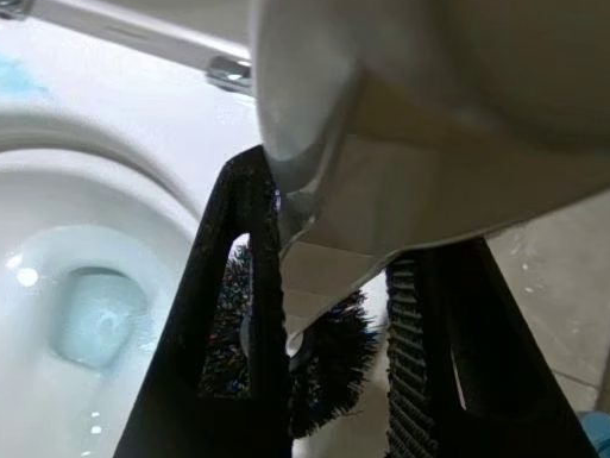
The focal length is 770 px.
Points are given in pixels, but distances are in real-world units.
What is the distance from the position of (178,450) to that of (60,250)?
532mm

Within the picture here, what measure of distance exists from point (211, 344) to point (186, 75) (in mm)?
366

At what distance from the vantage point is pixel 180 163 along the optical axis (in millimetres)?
431

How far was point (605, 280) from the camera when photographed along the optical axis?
0.85m

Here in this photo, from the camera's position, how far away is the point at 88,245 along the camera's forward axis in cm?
58.1

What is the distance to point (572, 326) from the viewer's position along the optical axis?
0.84 metres

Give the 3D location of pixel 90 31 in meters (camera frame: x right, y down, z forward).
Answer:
(-0.126, -0.116, 0.437)

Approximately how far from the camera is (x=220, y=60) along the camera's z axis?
42.9 cm

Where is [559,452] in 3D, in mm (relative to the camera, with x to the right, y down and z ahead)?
(26, 23, 81)

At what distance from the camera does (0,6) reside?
435 mm

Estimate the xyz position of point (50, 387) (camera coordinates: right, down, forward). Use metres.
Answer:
(-0.197, 0.122, 0.579)

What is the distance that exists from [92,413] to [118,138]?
242 mm

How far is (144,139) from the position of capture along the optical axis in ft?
1.42

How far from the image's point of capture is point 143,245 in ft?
1.83

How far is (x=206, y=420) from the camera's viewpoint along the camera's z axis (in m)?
0.08
